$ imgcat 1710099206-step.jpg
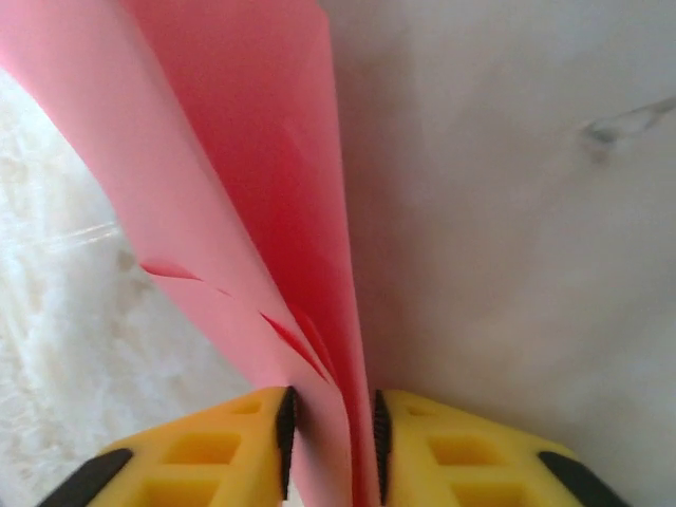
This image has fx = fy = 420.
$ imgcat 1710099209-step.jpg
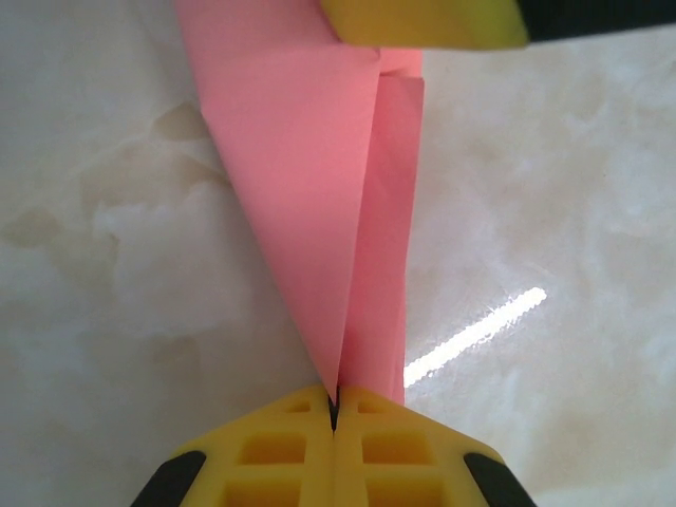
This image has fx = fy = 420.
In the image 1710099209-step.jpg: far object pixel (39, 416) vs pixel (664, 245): pixel (664, 245)
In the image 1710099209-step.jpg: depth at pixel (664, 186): 107mm
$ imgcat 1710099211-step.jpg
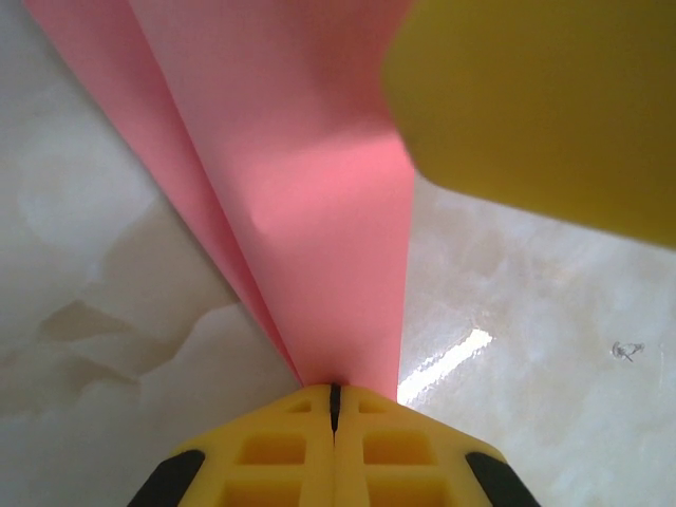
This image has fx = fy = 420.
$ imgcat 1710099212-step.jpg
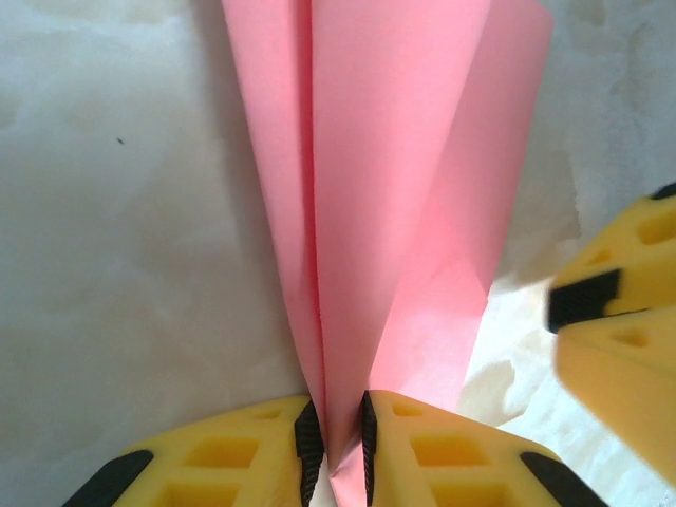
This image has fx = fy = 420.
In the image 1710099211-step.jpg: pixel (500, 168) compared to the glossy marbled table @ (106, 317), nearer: pixel (500, 168)
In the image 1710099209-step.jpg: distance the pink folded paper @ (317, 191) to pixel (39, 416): 74mm
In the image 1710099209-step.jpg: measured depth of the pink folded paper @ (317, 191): 84mm
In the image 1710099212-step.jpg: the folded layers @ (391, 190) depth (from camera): 79mm
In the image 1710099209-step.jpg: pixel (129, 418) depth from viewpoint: 88mm
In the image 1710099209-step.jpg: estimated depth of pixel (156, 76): 84mm
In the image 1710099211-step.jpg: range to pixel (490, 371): 108mm
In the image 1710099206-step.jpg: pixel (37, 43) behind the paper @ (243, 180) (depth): 31mm
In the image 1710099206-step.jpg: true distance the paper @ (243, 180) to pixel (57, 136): 98mm
